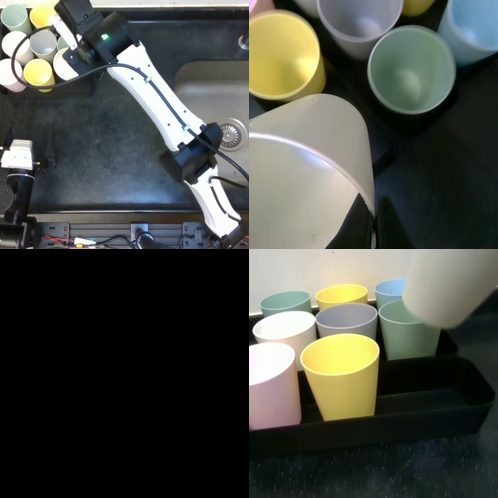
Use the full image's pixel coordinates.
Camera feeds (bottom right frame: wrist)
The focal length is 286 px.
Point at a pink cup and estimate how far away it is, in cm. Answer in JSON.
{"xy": [258, 383], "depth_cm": 24.5}
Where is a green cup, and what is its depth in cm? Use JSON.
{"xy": [408, 330], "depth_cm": 32.0}
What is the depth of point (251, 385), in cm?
24.3
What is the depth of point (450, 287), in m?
0.21
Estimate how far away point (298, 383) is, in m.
0.33
